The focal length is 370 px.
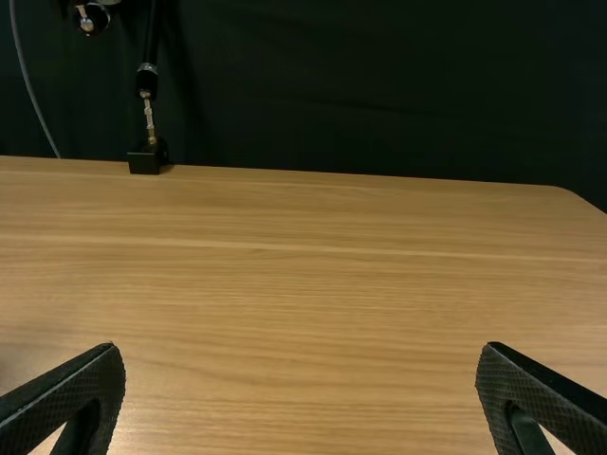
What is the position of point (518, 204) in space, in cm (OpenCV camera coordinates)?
(33.7, -3.8, 55.8)

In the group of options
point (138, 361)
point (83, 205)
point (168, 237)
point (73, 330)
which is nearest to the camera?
point (138, 361)

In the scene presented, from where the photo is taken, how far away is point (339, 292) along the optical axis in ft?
1.177

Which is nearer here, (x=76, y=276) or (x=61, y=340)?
(x=61, y=340)

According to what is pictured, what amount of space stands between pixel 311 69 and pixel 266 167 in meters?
0.193

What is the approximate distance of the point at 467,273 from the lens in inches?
15.67

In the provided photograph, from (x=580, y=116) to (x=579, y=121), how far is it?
0.010 metres

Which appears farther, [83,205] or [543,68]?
[543,68]

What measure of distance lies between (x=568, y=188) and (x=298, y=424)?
738 millimetres

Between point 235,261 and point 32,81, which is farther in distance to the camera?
point 32,81

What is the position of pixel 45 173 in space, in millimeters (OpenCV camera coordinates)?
(-385, -85, 558)

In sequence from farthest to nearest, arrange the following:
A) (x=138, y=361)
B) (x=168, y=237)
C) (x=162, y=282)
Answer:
(x=168, y=237)
(x=162, y=282)
(x=138, y=361)

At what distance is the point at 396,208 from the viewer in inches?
20.52

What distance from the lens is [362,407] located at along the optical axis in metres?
0.255

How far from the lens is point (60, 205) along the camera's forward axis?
1.560 feet

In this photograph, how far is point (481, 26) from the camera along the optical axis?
58.7cm

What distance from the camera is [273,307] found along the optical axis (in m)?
0.335

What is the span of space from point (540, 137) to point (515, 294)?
438mm

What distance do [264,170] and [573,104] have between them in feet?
1.812

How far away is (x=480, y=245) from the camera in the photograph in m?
0.449

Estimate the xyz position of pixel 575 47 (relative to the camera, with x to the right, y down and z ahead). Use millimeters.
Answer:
(455, -298, 597)

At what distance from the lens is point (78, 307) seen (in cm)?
32.2

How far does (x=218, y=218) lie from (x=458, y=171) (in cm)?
48.0
